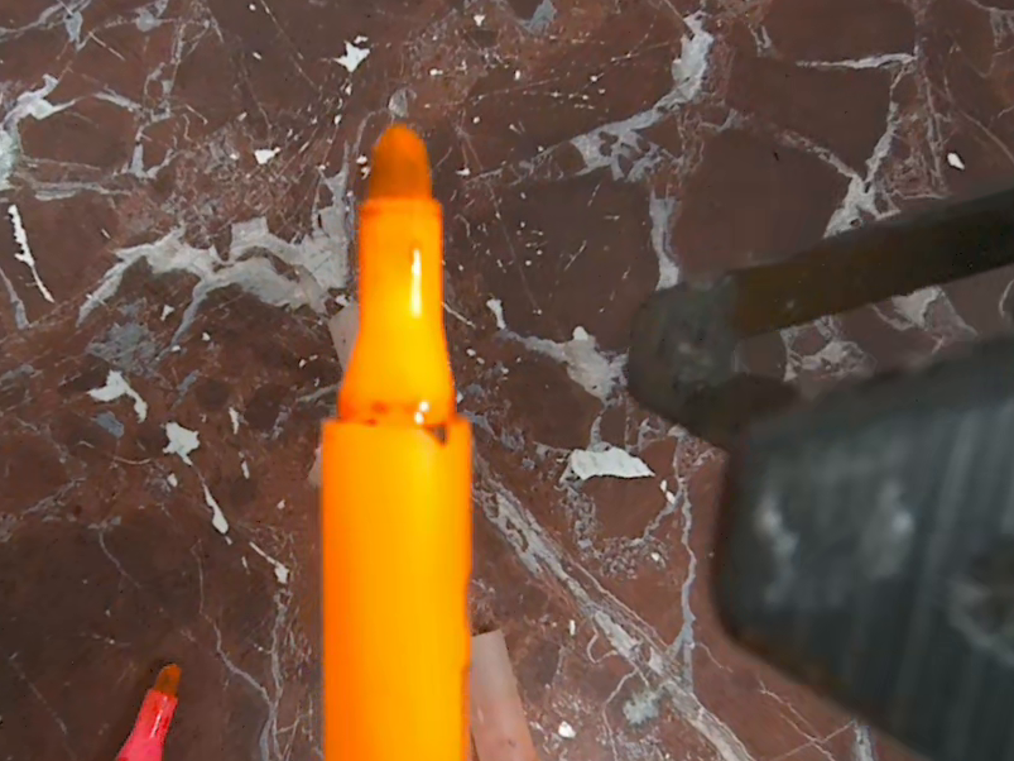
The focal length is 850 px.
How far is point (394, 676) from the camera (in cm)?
7.9
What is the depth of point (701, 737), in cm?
25.4
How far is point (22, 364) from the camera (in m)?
0.25
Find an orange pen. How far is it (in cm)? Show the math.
Pixel: (402, 439)
Edge pixels: (325, 663), (466, 663)
Apparent size = 466 − 325 = 141 px
Actual size ≈ 1.3 cm
Distance = focal length × actual size / apparent size = 850 × 1.3 / 141 = 7.8 cm
